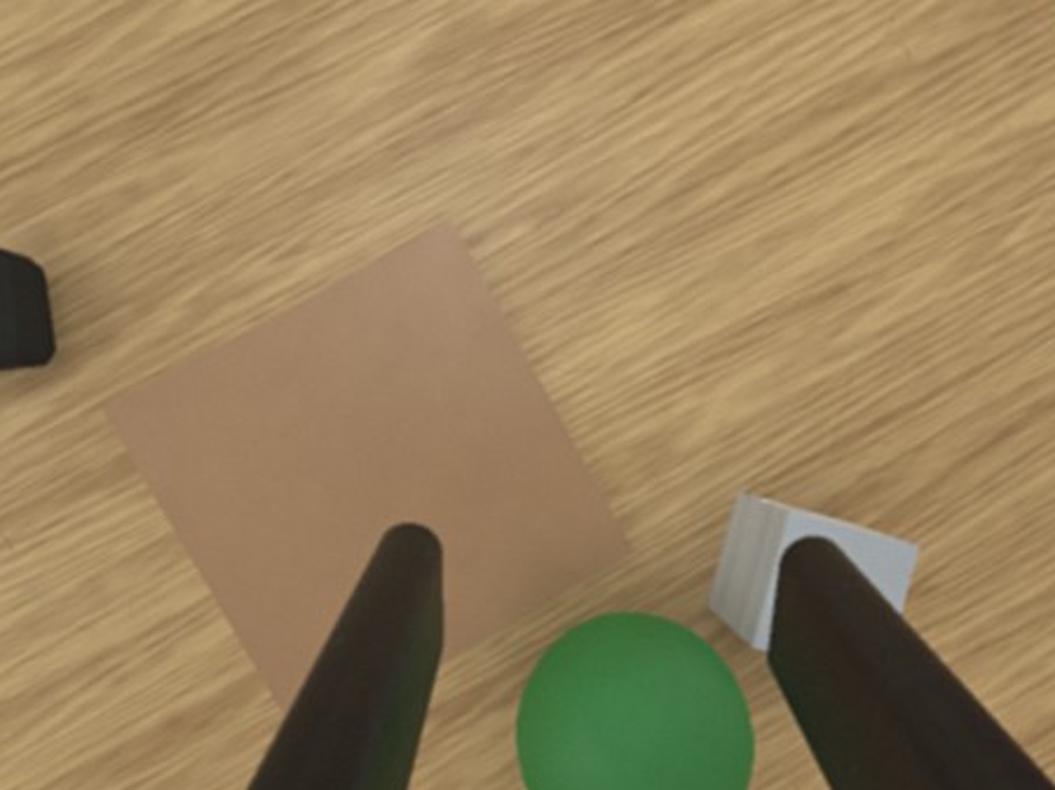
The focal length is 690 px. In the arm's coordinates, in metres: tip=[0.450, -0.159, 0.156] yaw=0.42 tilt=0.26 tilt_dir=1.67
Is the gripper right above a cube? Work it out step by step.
Cube: pixel (763, 545)
Spot straight below the gripper: (547, 503)
Offset right in the picture ~ 0.052 m
Offset up in the picture ~ -0.006 m
Picture right, in the arm's axes = (cos(yaw), sin(yaw)) = (cos(0.42), sin(0.42)) = (0.913, 0.408)
Picture up, in the arm's axes = (-sin(yaw), cos(yaw)) = (-0.408, 0.913)
Move = offset right * picture right + offset up * picture up = 0.052 * (0.913, 0.408) + (-0.006) * (-0.408, 0.913) = (0.050, 0.016) m
Target = tip + move = (0.450, -0.159) + (0.050, 0.016) = (0.500, -0.143) m
Length of the move = sqrt(0.050**2 + 0.016**2) = 0.052 m
Lined up (within 0.02 m)? 0.052 >= 0.02, so no
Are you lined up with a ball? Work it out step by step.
Ball: pixel (634, 732)
Spot straight below the gripper: (547, 503)
Offset right in the picture ~ 0.014 m
Offset up in the picture ~ -0.039 m
Picture right, in the arm's axes = (cos(yaw), sin(yaw)) = (cos(0.42), sin(0.42)) = (0.913, 0.408)
Picture up, in the arm's axes = (-sin(yaw), cos(yaw)) = (-0.408, 0.913)
Move = offset right * picture right + offset up * picture up = 0.014 * (0.913, 0.408) + (-0.039) * (-0.408, 0.913) = (0.029, -0.030) m
Target = tip + move = (0.450, -0.159) + (0.029, -0.030) = (0.479, -0.189) m
Length of the move = sqrt(0.029**2 + (-0.030)**2) = 0.042 m
Lined up (within 0.02 m)? 0.042 >= 0.02, so no
